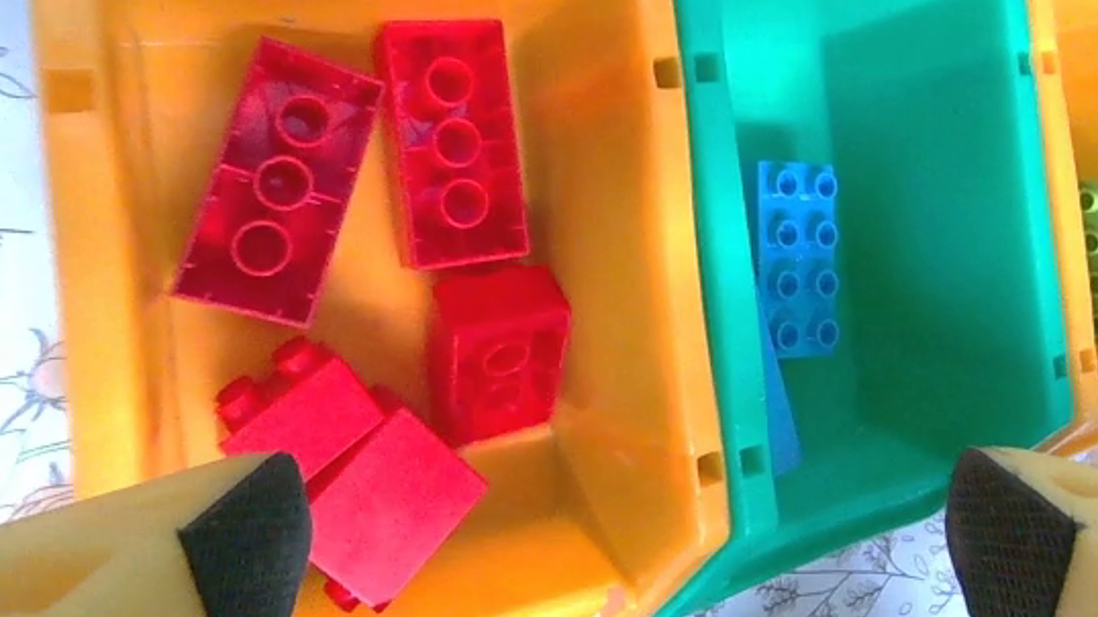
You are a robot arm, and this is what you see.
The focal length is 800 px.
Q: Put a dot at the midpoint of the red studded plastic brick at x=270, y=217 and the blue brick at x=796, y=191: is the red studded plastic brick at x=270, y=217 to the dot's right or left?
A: left
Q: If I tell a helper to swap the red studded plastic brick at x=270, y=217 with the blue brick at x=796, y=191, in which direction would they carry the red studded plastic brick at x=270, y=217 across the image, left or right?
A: right
